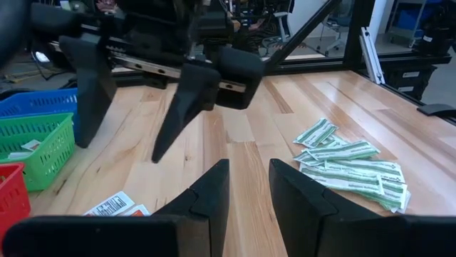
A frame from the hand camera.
In the camera on the hand, the red bin at (15,203) is how much up or down from the gripper center line?
8.7 cm down
What direction, left or right, puts the gripper in line with the red bin at (15,203)?
left
can u tell if the green bin at (23,129) is left or right of gripper
left
What's the remaining forward stroke to the red bin at (15,203)?
~8.6 cm
